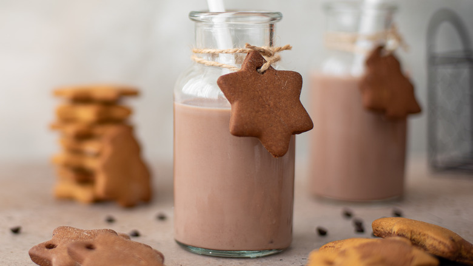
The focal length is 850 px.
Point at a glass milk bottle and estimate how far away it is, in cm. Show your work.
Position in the image: (223, 161)
Endpoints: (214, 13), (234, 255)
Apparent size = √((234 − 214)² + (255 − 13)²) = 243 px
Actual size ≈ 13.7 cm
Depth = focal length × actual size / apparent size = 850 × 13.7 / 243 = 47.9 cm
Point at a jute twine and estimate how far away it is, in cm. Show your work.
Position in the image: (247, 49)
Endpoints: (191, 57), (291, 48)
Apparent size = √((291 − 191)² + (57 − 48)²) = 100 px
Actual size ≈ 5.6 cm
Depth = focal length × actual size / apparent size = 850 × 5.6 / 100 = 47.6 cm
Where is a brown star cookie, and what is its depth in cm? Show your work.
Position in the image: (265, 104)
Endpoints: (241, 65), (290, 138)
Apparent size = √((290 − 241)² + (138 − 65)²) = 88 px
Actual size ≈ 4.7 cm
Depth = focal length × actual size / apparent size = 850 × 4.7 / 88 = 45.4 cm
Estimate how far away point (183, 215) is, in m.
0.50
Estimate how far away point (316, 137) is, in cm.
63.6
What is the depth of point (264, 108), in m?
0.46
